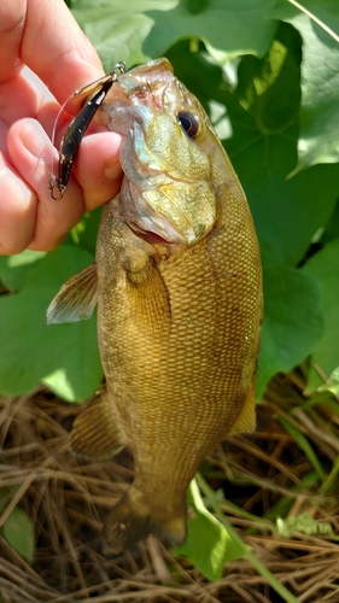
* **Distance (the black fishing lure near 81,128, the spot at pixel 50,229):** 6 centimetres
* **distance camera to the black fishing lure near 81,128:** 30 centimetres
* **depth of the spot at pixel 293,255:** 43 centimetres
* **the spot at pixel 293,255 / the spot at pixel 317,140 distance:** 9 centimetres
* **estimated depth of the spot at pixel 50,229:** 35 centimetres
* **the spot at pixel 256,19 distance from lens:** 39 centimetres
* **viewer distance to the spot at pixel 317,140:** 35 centimetres
